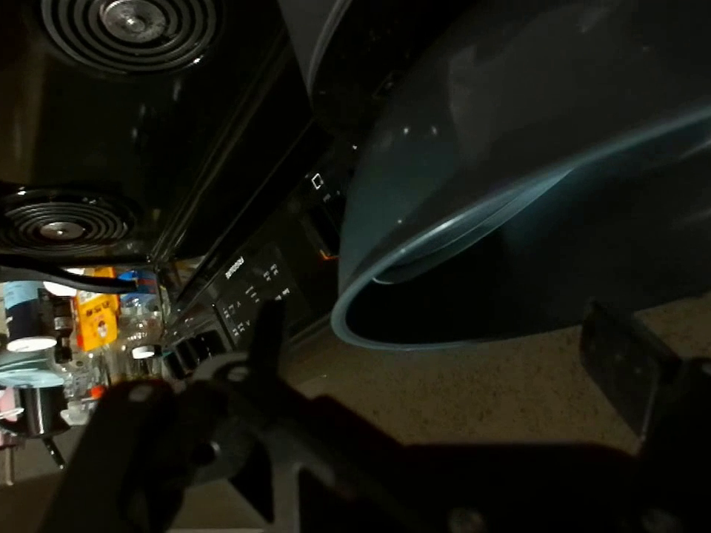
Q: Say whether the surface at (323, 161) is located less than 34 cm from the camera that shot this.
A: No.
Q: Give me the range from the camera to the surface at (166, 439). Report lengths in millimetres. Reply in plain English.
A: In camera coordinates, the surface at (166, 439) has a depth of 100 mm.
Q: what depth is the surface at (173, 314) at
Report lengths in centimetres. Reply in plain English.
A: The surface at (173, 314) has a depth from the camera of 99.0 cm.
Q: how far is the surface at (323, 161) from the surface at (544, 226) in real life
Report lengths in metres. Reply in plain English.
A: The surface at (323, 161) lies at a distance from the surface at (544, 226) of about 0.228 m.
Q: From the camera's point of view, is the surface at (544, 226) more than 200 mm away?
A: Yes.
